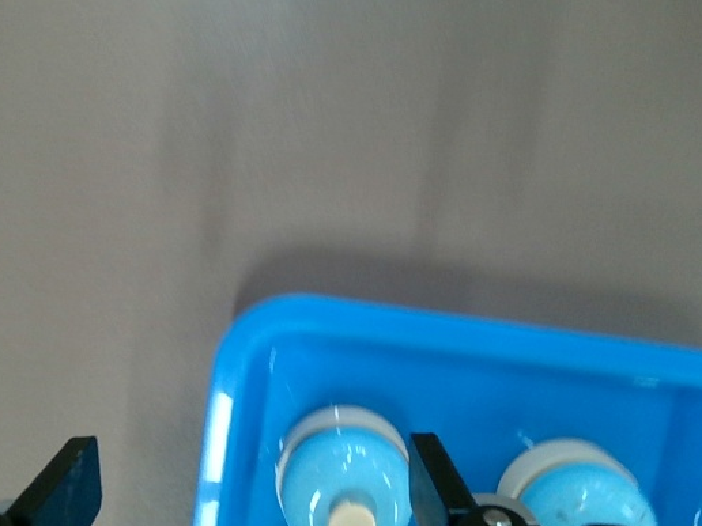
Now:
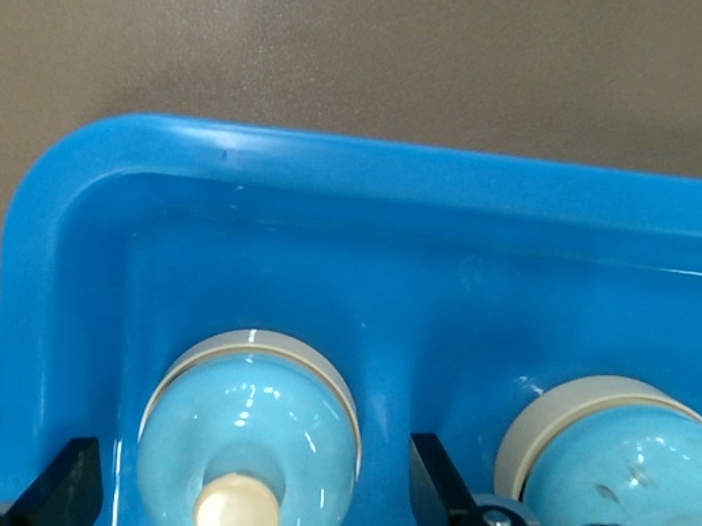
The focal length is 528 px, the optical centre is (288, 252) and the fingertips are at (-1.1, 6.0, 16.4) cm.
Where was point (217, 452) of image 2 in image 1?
[336, 490]
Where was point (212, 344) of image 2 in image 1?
[323, 417]
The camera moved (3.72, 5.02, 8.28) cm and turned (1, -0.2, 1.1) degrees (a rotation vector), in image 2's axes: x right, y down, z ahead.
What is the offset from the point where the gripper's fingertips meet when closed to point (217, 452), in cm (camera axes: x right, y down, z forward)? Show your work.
In image 1: (336, 490)
Lens distortion: small
With the camera's turn undone = (336, 490) rotated by (-1, 0.2, -1.1) degrees = (343, 500)
Parallax in x = 343 − 217 = 126 px
Pixels from centre = 343 − 288 = 55 px
Depth = (focal length × move right − pixels from centre × move ahead) ÷ parallax = (528 × 3.72 − 55 × 8.28) ÷ 126 = (1964.16 − 455.4) ÷ 126 = 1508.76 ÷ 126 = 12.0 cm
Right of the camera = (x − centre x) × depth ÷ focal length = (217 − 288) × 12.0 ÷ 528 = -1.6 cm
Down from the camera = (y − centre y) × depth ÷ focal length = (452 − 252) × 12.0 ÷ 528 = 4.5 cm
Offset = (right, down, depth) − fingertips = (-1.6, 4.5, 12.0) − (-1.1, 6.0, 16.4) = (-0.5, -1.5, -4.4) cm
If I closed now, would that point be between the fingertips? no
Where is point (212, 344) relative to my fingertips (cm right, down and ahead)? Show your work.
In image 1: (323, 417)
Lens distortion: small
With the camera's turn undone = (323, 417) rotated by (-1, 0.2, -1.1) degrees = (328, 426)
Parallax in x = 328 − 212 = 116 px
Pixels from centre = 328 − 288 = 40 px
Depth = (focal length × move right − pixels from centre × move ahead) ÷ parallax = (528 × 3.72 − 40 × 8.28) ÷ 116 = (1964.16 − 331.2) ÷ 116 = 1632.96 ÷ 116 = 14.1 cm
Right of the camera = (x − centre x) × depth ÷ focal length = (212 − 288) × 14.1 ÷ 528 = -2.0 cm
Down from the camera = (y − centre y) × depth ÷ focal length = (344 − 252) × 14.1 ÷ 528 = 2.5 cm
Offset = (right, down, depth) − fingertips = (-2.0, 2.5, 14.1) − (-1.1, 6.0, 16.4) = (-0.9, -3.5, -2.3) cm
If I closed now, would that point be between the fingertips? no
